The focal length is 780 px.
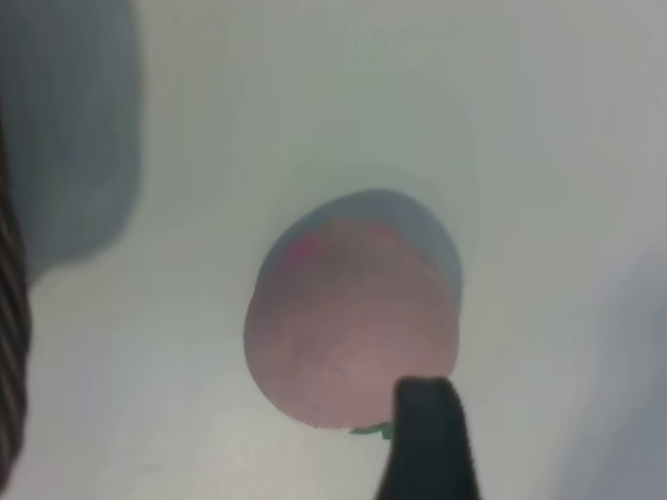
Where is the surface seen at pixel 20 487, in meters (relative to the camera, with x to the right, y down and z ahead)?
(-0.111, 0.083, 0.279)

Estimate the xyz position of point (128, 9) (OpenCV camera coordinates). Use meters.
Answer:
(-0.069, -0.081, 0.256)

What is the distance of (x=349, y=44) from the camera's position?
10.13 inches

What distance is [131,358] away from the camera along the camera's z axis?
272 mm

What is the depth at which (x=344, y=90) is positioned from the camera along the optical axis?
259 mm

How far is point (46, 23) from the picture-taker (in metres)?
0.257

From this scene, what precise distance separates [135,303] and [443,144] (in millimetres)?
119

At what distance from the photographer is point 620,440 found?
27.5 centimetres

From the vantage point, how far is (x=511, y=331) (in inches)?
10.66

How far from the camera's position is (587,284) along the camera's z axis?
0.879 ft

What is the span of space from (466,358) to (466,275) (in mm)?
29

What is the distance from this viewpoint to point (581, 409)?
275 mm

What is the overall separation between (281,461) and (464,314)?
0.268ft

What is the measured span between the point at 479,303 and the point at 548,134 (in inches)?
2.42

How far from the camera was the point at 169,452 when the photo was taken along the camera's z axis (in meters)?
0.276

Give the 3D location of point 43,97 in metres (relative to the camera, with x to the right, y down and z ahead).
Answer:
(-0.099, -0.052, 0.260)

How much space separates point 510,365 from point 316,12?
0.449 feet

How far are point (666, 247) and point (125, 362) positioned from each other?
187mm
